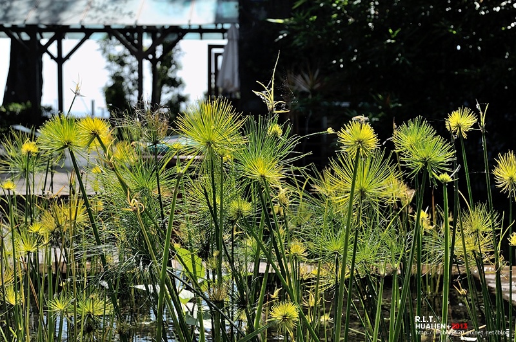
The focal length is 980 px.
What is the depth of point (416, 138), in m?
2.297
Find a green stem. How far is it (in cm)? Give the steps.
Location: (95, 234)
Opposite edges: (71, 149), (125, 339)
Apparent size = sqrt((125 - 71)^2 + (339 - 149)^2) = 198 px
Actual size ≈ 49.2 cm
Depth = focal length * actual size / apparent size = 980 * 49.2 / 198 = 243.5 cm
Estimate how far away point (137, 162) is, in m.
2.496
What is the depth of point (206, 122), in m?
2.210
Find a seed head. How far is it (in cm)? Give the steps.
Location: (358, 138)
Opposite edges: (337, 134), (377, 142)
Apparent size = sqrt((377 - 337)^2 + (142 - 134)^2) = 41 px
Actual size ≈ 8.8 cm
Depth = focal length * actual size / apparent size = 980 * 8.8 / 41 = 210.3 cm
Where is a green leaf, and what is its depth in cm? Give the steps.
Location: (191, 263)
Opposite edges: (177, 248), (204, 277)
Apparent size = sqrt((204 - 177)^2 + (277 - 248)^2) = 40 px
Actual size ≈ 11.2 cm
Depth = focal length * actual size / apparent size = 980 * 11.2 / 40 = 274.4 cm
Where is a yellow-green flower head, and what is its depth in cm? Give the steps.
Location: (211, 127)
Opposite edges: (178, 120), (244, 138)
Apparent size = sqrt((244 - 178)^2 + (138 - 120)^2) = 68 px
Actual size ≈ 15.6 cm
Depth = focal length * actual size / apparent size = 980 * 15.6 / 68 = 224.8 cm
